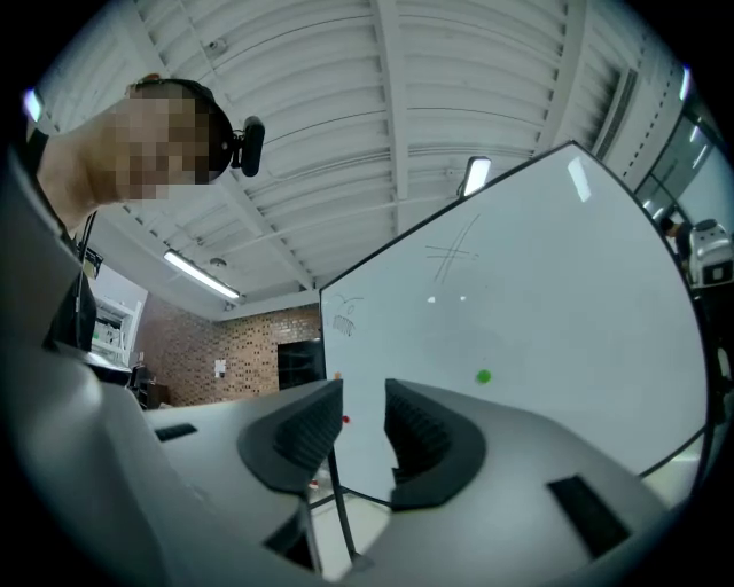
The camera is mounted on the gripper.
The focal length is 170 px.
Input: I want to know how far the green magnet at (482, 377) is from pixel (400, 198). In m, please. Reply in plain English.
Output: A string stretched from the green magnet at (482, 377) to pixel (400, 198) would measure 1.62 meters.
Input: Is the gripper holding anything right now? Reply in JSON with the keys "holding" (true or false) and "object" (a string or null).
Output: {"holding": false, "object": null}
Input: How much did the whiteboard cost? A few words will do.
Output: Can't tell from the photo.
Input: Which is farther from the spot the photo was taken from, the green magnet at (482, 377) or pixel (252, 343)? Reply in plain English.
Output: Of the green magnet at (482, 377) and pixel (252, 343), the camera is farther from pixel (252, 343).
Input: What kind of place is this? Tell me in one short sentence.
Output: It's an indoor workspace with a white beamed ceiling and a brick wall.
